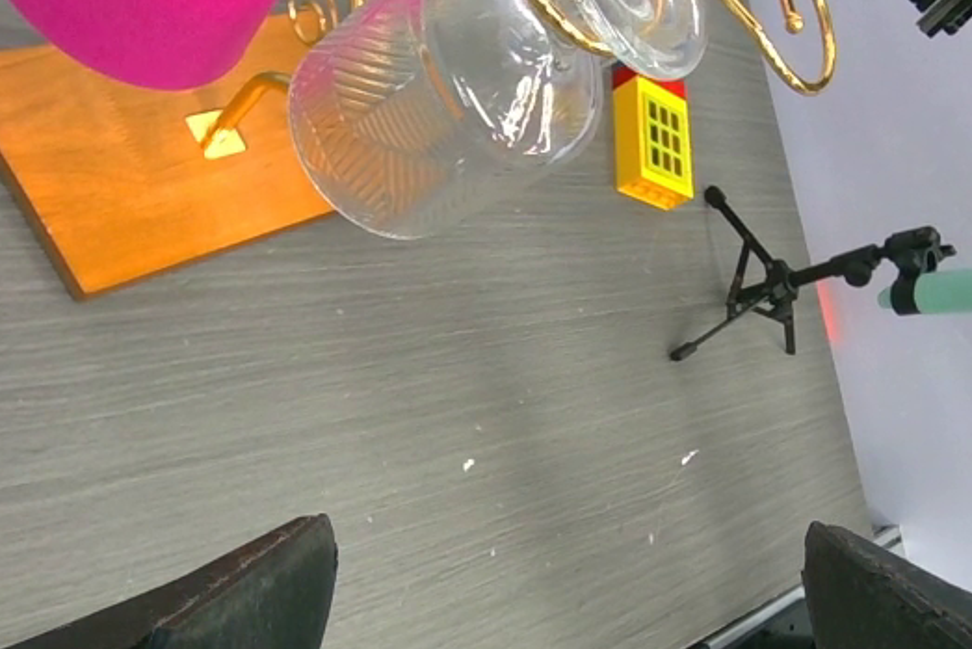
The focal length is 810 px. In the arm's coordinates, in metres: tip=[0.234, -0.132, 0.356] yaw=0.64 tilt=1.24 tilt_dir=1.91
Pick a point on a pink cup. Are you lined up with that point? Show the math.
Pink cup: pixel (160, 32)
Spot straight below the gripper: (122, 594)
Error right in the picture ≈ -0.057 m (measured parallel to the ground, though from here the point appears right of the landing spot)
Error up in the picture ≈ 0.157 m
Picture right, in the arm's axes = (cos(yaw), sin(yaw)) = (cos(0.64), sin(0.64)) = (0.802, 0.597)
Picture up, in the arm's axes = (-sin(yaw), cos(yaw)) = (-0.597, 0.802)
Move = error right · picture right + error up · picture up = -0.057 · (0.802, 0.597) + 0.157 · (-0.597, 0.802) = (-0.139, 0.092) m
Target = tip + move = (0.234, -0.132) + (-0.139, 0.092) = (0.095, -0.040) m
Length of the move = √((-0.139)² + 0.092²) = 0.167 m
Lined up (within 0.02 m)? 0.167 ≥ 0.02, so no
